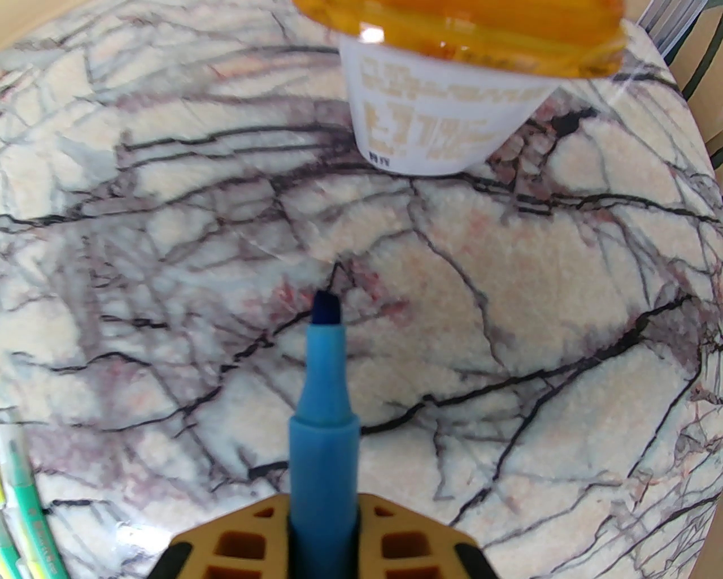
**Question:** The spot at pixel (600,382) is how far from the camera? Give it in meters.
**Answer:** 0.137 meters

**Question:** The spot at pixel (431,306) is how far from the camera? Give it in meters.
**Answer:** 0.147 meters

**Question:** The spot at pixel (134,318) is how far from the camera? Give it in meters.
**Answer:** 0.153 meters

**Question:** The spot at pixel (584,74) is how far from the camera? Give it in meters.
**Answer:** 0.064 meters

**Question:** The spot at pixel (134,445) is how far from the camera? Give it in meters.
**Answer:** 0.143 meters

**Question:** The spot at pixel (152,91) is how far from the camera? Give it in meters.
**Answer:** 0.175 meters

